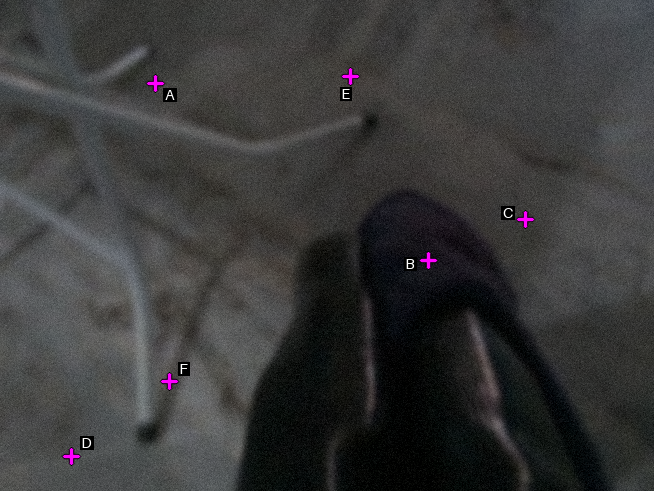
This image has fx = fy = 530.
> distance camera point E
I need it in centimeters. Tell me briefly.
I'd say 93.8 centimetres.
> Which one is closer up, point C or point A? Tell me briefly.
Looks like point C.
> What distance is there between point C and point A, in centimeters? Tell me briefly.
It's about 77.4 centimetres.
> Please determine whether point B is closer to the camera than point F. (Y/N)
Y
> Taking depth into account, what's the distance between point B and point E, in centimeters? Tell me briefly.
The distance is about 92.0 centimetres.
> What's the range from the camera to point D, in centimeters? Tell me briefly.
78.9 centimetres.
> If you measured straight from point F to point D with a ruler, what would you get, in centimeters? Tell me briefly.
That's roughly 17.8 centimetres.
